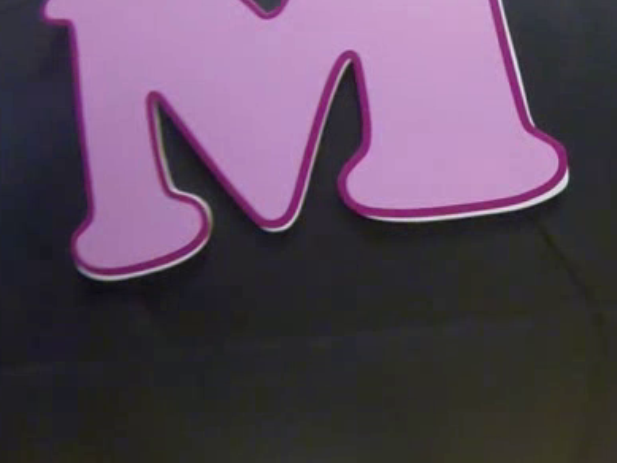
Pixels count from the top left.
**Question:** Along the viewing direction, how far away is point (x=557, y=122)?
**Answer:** Approximately 12.0 inches.

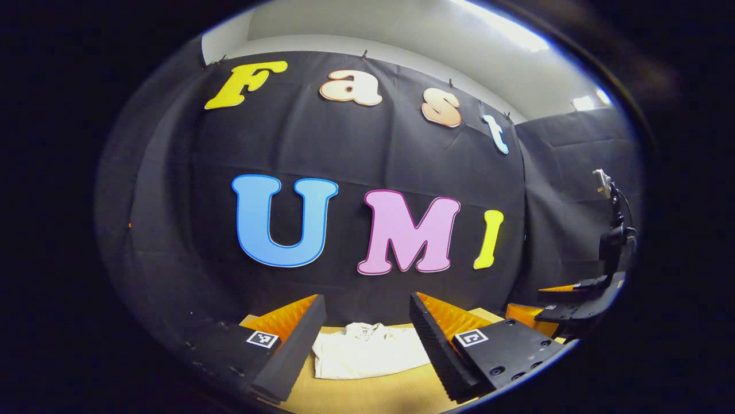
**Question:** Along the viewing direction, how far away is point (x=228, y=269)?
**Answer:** Approximately 18.4 inches.

